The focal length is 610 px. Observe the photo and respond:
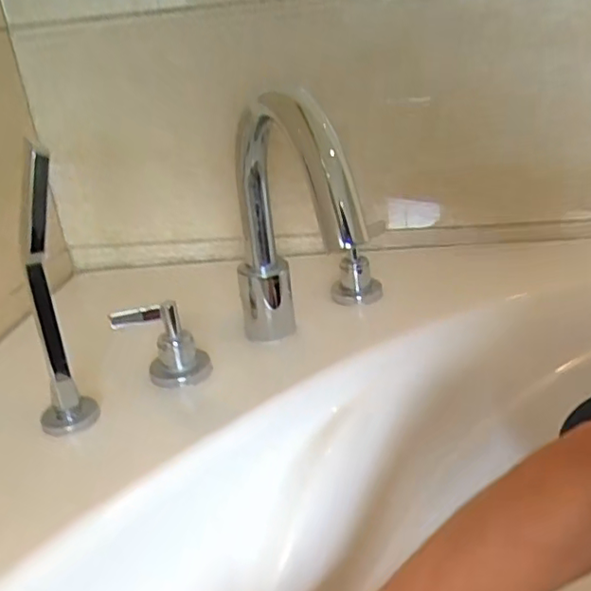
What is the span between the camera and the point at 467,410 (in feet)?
2.117

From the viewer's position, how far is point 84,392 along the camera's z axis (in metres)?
0.581

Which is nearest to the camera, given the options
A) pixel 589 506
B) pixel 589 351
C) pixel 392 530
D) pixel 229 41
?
pixel 589 506

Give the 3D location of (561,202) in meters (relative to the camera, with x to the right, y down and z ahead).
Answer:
(0.377, -0.132, 0.861)

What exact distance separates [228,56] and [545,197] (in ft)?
1.573

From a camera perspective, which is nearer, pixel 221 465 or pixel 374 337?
pixel 221 465

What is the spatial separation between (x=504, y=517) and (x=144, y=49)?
70.9cm

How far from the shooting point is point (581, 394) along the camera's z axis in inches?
26.78

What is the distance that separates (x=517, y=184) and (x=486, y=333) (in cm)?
28.1

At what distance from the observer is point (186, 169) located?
0.846 m

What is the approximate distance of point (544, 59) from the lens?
705mm

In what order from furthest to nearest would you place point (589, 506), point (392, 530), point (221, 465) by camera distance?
point (392, 530) > point (221, 465) > point (589, 506)

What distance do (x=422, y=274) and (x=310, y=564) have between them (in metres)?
0.443

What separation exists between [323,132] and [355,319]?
28.2 cm

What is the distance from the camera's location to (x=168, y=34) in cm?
78.6

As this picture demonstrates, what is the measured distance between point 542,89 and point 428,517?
21.50 inches

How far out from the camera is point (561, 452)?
0.378 meters

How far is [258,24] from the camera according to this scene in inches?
29.37

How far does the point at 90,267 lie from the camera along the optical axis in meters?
0.901

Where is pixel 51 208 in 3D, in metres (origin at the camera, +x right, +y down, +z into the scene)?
(-0.347, -0.123, 0.864)

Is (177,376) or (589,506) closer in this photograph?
(589,506)

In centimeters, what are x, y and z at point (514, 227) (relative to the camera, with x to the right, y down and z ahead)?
(28.8, -8.9, 79.8)

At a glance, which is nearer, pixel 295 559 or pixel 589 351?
pixel 295 559
